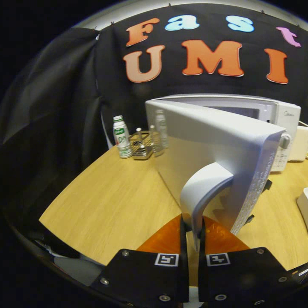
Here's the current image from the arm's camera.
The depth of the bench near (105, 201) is 38 cm.
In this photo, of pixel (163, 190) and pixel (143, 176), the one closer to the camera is pixel (163, 190).
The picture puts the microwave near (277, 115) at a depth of 23 cm.
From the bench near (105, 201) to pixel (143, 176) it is 16 cm.
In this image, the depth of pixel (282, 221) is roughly 17 cm.
